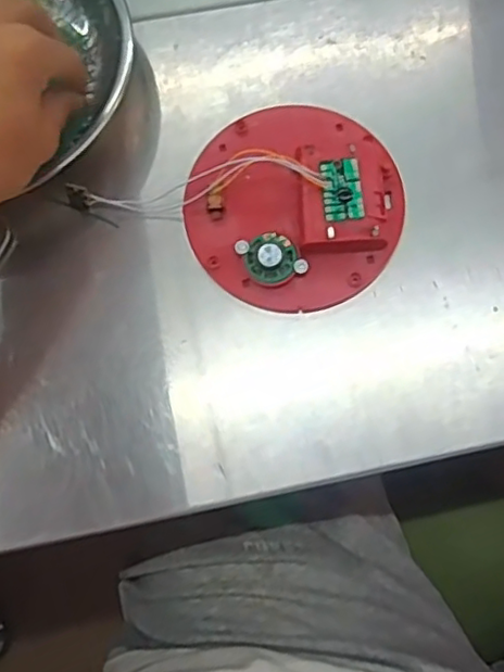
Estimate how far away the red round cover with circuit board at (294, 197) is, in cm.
37.5
